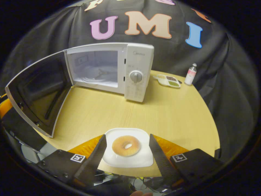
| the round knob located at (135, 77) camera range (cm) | 28.6 |
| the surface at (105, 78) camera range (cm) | 42.6 |
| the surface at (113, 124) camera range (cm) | 27.9 |
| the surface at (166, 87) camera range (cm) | 50.1 |
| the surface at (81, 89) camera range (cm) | 41.1 |
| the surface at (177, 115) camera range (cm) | 32.7 |
